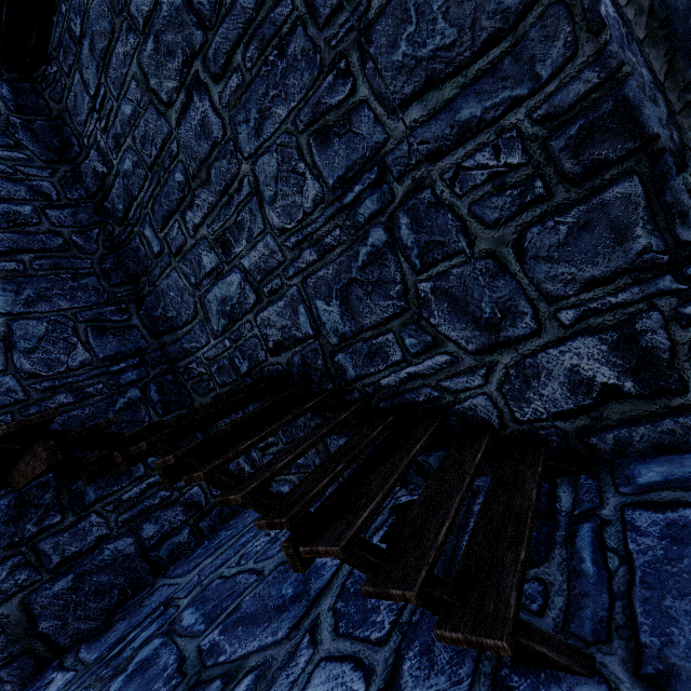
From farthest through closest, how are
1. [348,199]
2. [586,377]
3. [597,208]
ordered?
[348,199]
[586,377]
[597,208]

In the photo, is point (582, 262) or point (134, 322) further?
point (134, 322)

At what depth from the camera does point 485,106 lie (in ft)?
7.75

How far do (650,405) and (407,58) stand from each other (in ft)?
9.76

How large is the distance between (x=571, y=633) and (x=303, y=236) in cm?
340

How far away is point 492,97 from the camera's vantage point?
2.33 metres

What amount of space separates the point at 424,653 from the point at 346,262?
9.37 feet

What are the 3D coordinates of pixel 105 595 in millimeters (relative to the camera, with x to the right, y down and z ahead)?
(-2806, 2919, 4035)

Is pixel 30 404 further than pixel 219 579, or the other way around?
pixel 30 404

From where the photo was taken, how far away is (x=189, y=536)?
4.87 meters

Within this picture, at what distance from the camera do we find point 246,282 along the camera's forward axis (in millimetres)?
4152

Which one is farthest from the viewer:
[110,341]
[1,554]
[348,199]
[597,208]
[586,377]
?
[110,341]

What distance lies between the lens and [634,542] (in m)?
1.82

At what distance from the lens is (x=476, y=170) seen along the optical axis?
2494 millimetres

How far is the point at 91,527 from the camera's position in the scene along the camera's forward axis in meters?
4.16

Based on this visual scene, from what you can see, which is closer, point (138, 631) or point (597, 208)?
point (597, 208)

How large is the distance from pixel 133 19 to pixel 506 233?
4.95 m

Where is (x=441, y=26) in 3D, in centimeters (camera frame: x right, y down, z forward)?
(66, -220, 238)

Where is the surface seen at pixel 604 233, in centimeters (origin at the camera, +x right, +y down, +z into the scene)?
(164, -71, 220)

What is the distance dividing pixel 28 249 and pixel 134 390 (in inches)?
92.3

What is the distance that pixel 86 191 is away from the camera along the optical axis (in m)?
5.45

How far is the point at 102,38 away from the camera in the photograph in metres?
4.43

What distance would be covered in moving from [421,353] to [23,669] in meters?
5.00
